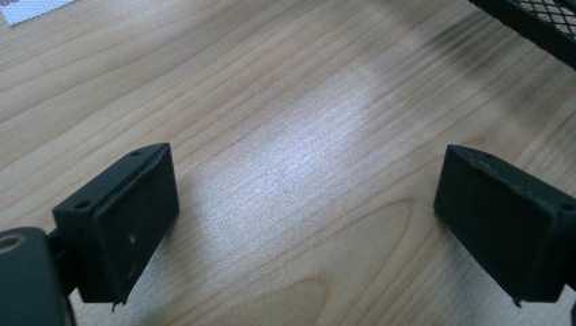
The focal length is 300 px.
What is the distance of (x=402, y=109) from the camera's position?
0.112 meters

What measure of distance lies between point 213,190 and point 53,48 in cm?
9.7

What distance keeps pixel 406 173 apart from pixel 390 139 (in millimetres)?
14

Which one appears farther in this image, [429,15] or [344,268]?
[429,15]

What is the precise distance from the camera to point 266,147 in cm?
10.5

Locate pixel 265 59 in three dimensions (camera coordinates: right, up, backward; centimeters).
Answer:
(-0.9, 4.3, -12.1)

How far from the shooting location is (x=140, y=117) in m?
0.109

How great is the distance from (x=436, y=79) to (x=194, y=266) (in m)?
0.113

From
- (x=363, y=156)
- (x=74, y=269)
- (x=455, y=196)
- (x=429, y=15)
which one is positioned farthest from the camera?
(x=429, y=15)

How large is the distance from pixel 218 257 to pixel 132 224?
3.1cm

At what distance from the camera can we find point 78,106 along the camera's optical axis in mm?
111

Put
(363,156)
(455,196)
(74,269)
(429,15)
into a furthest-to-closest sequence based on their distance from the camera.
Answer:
(429,15), (363,156), (455,196), (74,269)

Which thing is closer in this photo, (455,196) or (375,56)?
(455,196)

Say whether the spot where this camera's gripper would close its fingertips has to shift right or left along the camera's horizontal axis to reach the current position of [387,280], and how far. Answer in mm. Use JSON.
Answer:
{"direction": "right", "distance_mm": 19}

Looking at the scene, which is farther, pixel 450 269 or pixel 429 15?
pixel 429 15

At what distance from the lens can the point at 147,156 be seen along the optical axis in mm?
76

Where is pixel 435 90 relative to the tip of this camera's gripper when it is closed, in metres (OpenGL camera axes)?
(0.048, 0.035, -0.003)

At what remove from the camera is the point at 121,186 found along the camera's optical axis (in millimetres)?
64

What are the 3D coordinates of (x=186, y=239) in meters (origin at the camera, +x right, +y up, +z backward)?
(-0.031, -0.024, -0.091)

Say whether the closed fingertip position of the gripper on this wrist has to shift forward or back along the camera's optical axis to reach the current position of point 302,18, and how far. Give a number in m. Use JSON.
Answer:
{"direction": "forward", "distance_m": 0.019}

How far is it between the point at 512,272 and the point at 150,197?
8.6 cm

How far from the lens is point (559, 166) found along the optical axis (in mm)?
103

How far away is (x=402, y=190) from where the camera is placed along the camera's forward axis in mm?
99

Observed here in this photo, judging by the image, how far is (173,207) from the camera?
0.281ft

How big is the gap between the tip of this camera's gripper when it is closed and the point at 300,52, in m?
0.054

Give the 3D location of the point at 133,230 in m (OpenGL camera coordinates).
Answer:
(-0.034, -0.015, -0.066)

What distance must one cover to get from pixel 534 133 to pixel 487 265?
0.067 metres
